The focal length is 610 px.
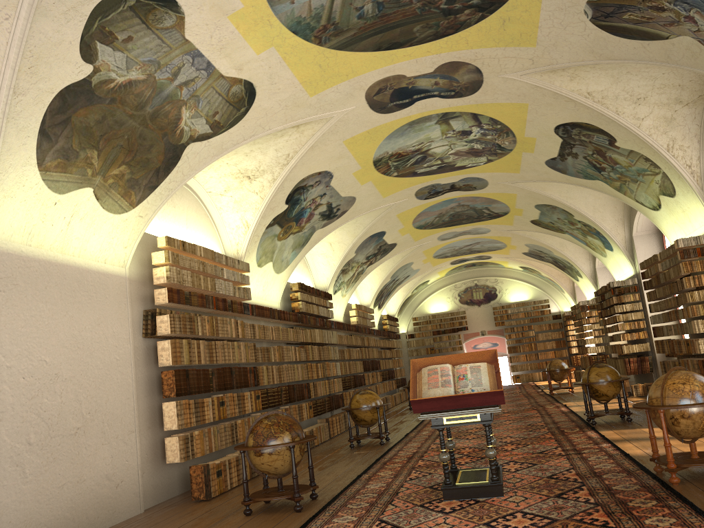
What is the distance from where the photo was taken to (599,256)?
23.7 metres

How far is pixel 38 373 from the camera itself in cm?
838

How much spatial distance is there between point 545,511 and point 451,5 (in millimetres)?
7585

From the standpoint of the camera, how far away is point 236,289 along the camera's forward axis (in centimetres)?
1408

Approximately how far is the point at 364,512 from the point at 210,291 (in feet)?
20.5

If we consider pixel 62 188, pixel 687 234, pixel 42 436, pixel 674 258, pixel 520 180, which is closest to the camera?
pixel 42 436

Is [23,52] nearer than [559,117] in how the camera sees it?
Yes

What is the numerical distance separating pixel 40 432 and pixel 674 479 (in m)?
8.33

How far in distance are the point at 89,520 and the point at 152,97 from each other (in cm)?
636

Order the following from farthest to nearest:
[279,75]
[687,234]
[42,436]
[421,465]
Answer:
1. [687,234]
2. [421,465]
3. [279,75]
4. [42,436]

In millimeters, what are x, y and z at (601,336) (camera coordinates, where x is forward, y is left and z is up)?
(28892, -11812, -2860)

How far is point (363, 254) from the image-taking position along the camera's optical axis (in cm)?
2398

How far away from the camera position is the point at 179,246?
1167 centimetres

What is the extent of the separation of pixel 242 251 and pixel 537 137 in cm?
792

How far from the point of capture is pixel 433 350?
126ft

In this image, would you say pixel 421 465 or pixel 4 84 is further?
pixel 421 465

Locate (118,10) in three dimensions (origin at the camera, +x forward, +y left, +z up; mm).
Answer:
(7650, 2929, 3333)

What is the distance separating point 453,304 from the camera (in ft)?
129

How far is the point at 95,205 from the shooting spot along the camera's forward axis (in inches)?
380

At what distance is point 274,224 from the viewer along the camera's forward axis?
15.8 m

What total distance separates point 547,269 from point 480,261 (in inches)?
152

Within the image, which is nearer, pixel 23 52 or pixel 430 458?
pixel 23 52

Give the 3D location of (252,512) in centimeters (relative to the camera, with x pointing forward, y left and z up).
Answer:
(916, 149, -355)
